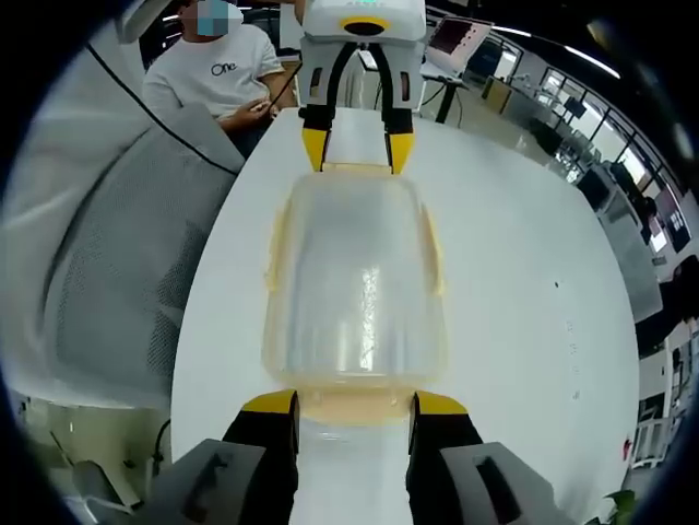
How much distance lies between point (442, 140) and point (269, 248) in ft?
1.584

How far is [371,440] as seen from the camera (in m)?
0.194

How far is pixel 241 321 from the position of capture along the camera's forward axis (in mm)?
238

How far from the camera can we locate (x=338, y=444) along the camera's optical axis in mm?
190

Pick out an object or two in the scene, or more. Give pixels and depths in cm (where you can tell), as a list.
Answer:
- white table (524, 284): 29.4 cm
- clear plastic food container (355, 284)
- white T-shirt (224, 70)

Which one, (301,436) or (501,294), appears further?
(501,294)

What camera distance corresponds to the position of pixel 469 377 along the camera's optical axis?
22.9cm

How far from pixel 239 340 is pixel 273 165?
29.9cm

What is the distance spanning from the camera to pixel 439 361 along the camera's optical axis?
8.97 inches

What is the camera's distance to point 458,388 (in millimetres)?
223

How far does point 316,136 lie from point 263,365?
8.96 inches

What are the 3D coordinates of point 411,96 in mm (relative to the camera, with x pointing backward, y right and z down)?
(-137, 48, -147)

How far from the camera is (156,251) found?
8.87 inches

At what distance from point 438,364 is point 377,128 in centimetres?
49.6

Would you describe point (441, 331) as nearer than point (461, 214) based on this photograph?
Yes

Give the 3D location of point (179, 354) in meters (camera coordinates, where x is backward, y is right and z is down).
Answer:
(-0.208, -0.204, 0.089)

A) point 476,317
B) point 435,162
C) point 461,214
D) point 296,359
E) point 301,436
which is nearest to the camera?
point 296,359

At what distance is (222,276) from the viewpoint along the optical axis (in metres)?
0.259
